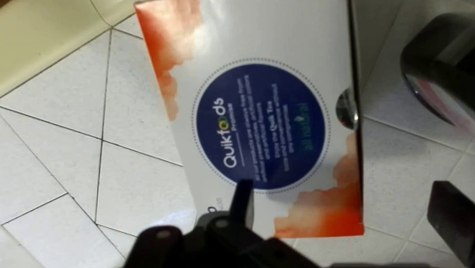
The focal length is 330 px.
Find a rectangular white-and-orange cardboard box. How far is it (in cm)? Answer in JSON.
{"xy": [250, 52], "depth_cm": 14.8}
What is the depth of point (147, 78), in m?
0.292
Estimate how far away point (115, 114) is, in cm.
31.1
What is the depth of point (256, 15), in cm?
14.1
